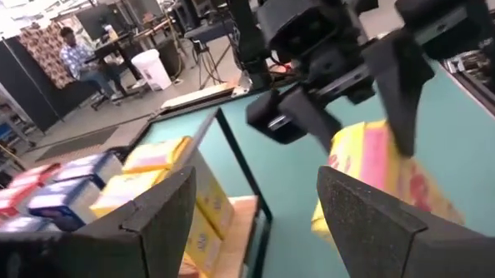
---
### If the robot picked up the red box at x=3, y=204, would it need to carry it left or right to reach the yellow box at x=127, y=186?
Right

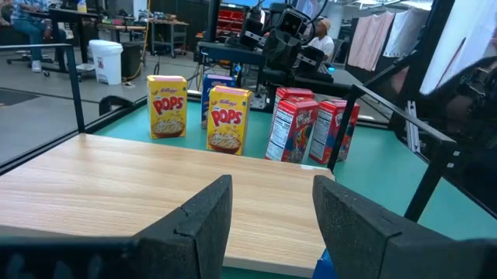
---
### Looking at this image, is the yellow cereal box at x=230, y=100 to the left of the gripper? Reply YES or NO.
YES

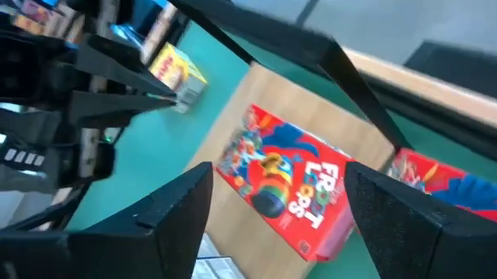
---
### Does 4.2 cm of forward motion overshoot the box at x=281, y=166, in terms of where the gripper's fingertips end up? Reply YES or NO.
NO

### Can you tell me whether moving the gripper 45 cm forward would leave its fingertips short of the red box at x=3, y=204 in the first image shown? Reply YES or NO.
NO

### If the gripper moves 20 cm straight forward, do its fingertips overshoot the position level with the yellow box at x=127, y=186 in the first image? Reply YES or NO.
YES

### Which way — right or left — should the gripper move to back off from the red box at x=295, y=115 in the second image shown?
Left

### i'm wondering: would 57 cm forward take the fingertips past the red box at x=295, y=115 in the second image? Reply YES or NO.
YES

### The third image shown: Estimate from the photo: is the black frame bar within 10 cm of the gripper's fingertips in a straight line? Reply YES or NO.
YES

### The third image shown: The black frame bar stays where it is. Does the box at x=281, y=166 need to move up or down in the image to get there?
Up

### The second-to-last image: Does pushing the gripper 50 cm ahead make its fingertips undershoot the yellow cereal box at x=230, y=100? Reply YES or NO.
NO

